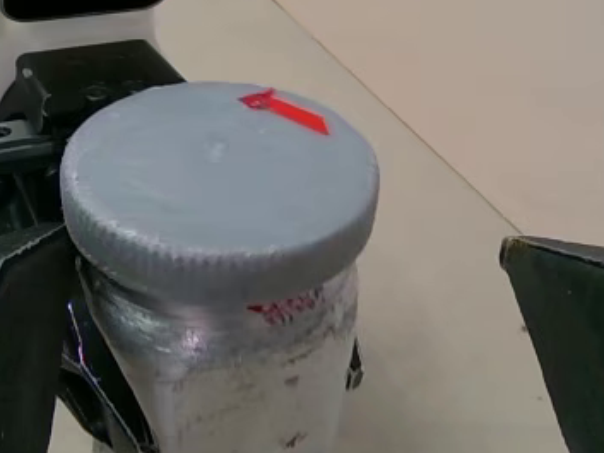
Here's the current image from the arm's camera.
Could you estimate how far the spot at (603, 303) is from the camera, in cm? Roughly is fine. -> ~8 cm
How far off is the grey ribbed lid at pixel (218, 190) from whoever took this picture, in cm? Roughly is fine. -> ~9 cm
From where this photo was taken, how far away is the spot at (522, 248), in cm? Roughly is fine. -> ~10 cm
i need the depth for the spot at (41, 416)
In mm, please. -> ~79 mm
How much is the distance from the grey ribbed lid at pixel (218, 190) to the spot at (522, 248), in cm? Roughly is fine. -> ~4 cm
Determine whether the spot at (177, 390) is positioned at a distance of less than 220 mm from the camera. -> yes
